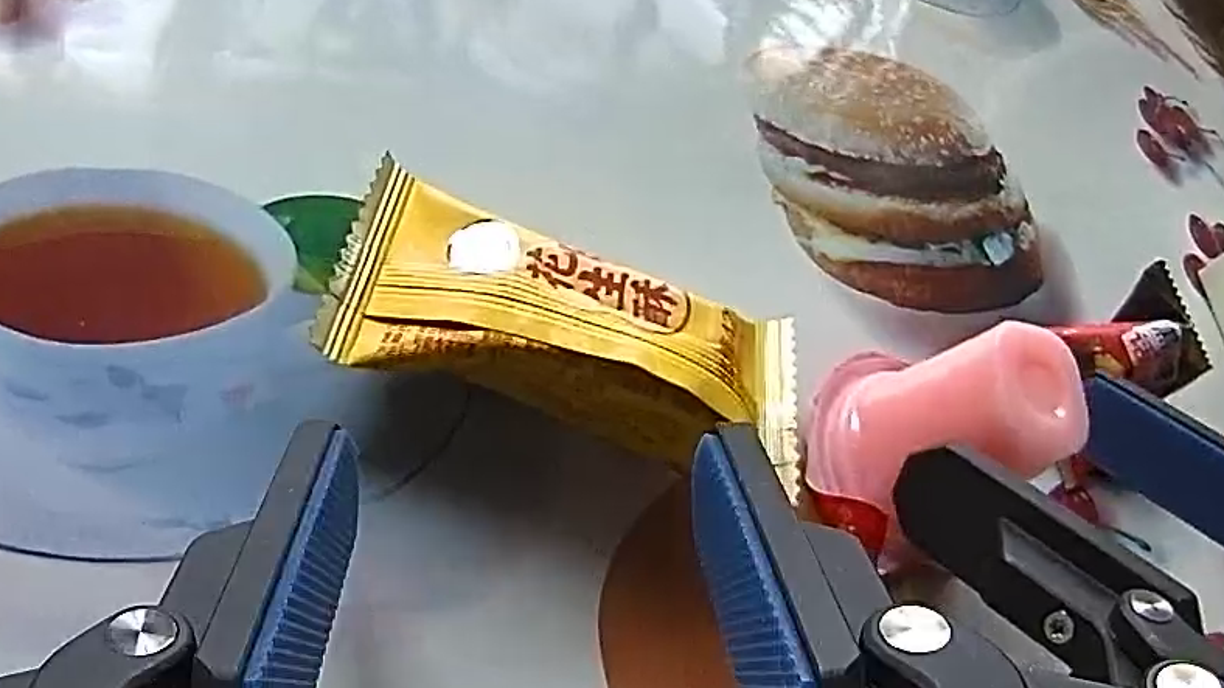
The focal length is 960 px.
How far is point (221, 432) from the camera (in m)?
0.135
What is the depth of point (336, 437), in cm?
11.6
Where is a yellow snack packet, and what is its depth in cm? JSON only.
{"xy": [614, 351], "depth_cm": 14.1}
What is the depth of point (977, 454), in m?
0.132
